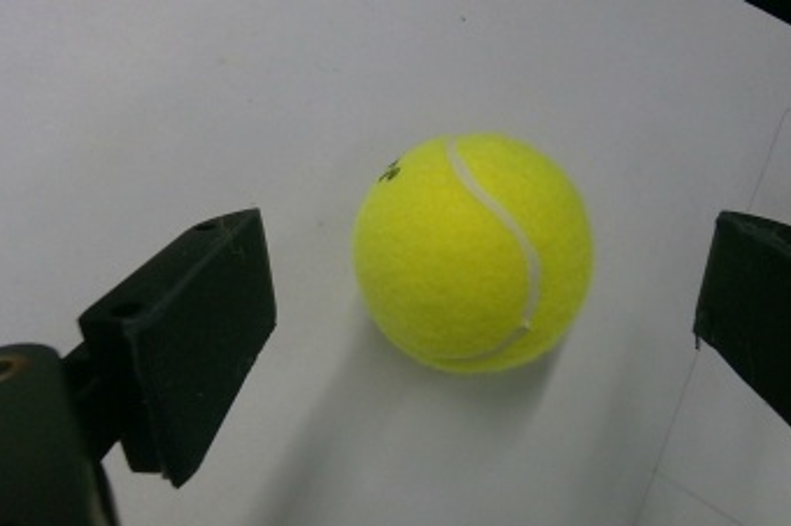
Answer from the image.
How wide should I open the fingers to get around the tennis ball @ column 473, row 229 in metres?
Answer:
roughly 0.060 m
